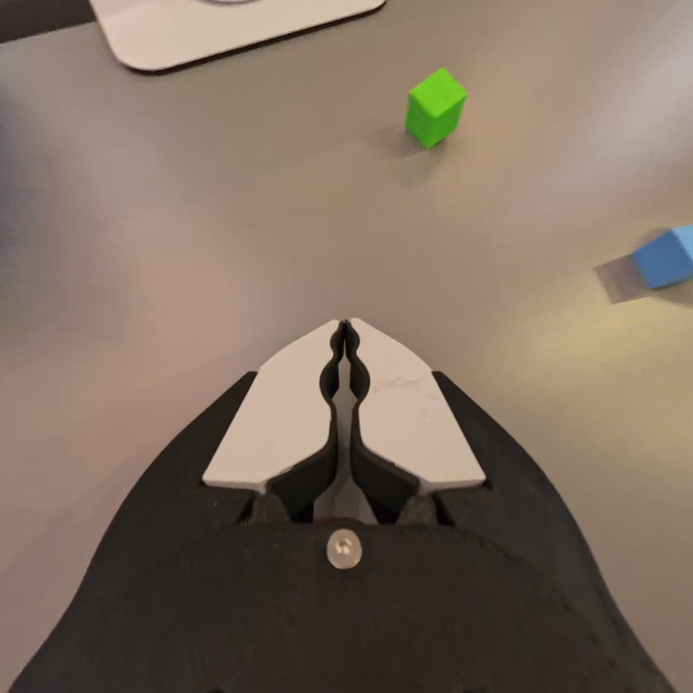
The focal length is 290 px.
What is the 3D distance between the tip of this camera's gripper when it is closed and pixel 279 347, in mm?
41

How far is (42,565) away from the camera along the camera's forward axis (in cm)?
12.6

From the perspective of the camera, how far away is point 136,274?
0.168 metres

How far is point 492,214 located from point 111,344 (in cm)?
23.9

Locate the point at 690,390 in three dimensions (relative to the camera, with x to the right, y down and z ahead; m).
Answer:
(0.189, 0.024, 0.160)

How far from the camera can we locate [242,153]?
0.196m

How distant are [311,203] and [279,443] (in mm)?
164

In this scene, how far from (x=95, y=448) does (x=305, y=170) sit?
0.653 feet

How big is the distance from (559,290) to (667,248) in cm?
5.8

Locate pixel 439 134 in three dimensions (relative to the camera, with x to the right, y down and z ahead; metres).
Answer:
(0.063, -0.144, 0.198)

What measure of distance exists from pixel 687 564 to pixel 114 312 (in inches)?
12.31

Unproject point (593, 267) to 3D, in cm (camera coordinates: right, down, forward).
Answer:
(15.3, -4.9, 18.0)

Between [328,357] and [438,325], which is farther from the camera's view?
[438,325]

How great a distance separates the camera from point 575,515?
14.0 centimetres

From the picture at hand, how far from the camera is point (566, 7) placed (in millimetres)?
254

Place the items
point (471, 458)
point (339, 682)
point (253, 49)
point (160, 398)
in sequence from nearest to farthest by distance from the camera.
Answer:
1. point (339, 682)
2. point (471, 458)
3. point (160, 398)
4. point (253, 49)

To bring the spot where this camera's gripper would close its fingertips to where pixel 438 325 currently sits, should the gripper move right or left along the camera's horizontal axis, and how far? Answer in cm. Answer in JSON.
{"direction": "right", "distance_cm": 5.3}

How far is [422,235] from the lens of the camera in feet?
0.600

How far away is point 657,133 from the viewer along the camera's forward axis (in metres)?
0.215

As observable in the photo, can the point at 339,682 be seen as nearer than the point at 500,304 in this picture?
Yes

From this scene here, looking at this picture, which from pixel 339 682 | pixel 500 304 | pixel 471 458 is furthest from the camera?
pixel 500 304

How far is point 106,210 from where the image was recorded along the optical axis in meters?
0.179

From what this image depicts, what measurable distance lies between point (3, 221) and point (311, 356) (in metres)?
0.220

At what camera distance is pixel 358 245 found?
179 mm

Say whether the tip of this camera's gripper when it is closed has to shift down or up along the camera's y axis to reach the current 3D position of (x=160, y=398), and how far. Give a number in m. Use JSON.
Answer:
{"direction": "down", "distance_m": 0.037}

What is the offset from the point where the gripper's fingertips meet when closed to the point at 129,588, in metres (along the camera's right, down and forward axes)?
(-0.035, 0.050, -0.095)

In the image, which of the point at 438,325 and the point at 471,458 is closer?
the point at 471,458
